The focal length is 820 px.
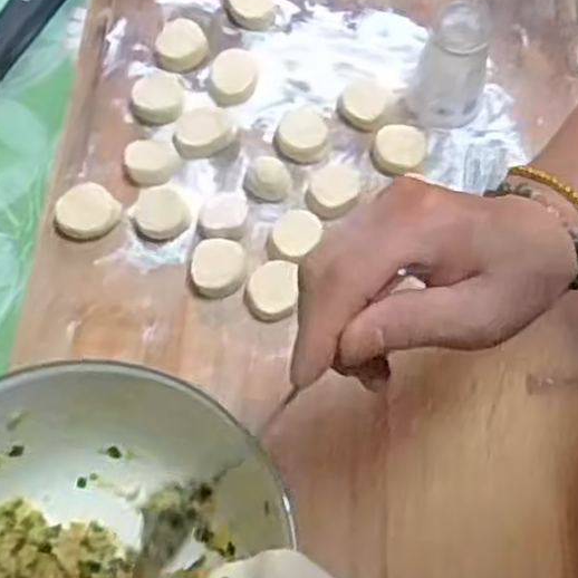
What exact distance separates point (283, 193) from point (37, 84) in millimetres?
207

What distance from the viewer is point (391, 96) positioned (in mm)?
552

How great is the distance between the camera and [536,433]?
48.3 centimetres

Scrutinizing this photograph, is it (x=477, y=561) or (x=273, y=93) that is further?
(x=273, y=93)

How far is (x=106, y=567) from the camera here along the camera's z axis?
461 millimetres

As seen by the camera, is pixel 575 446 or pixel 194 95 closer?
pixel 575 446

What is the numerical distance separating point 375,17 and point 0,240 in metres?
0.296

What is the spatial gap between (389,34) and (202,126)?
0.155 meters

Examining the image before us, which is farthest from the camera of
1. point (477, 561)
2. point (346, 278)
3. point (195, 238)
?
point (195, 238)

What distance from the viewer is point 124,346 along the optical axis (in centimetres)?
50.8

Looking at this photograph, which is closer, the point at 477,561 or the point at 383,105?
the point at 477,561

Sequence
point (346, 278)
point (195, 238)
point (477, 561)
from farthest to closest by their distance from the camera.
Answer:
1. point (195, 238)
2. point (477, 561)
3. point (346, 278)

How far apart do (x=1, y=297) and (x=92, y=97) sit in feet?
0.462

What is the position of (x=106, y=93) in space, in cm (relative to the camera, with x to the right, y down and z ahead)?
(-12.2, -13.3, 56.8)

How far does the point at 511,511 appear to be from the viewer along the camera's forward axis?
473 mm

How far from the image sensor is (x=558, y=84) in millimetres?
562

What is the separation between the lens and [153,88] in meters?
0.558

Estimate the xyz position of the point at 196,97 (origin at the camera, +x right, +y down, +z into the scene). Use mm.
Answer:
(-62, -131, 564)

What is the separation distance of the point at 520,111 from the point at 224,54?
0.690 ft

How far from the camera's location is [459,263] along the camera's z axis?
291mm

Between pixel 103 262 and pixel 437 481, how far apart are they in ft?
0.788

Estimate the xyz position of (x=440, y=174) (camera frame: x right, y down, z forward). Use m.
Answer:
(0.101, -0.076, 0.538)

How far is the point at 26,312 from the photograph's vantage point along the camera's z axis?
51.4cm
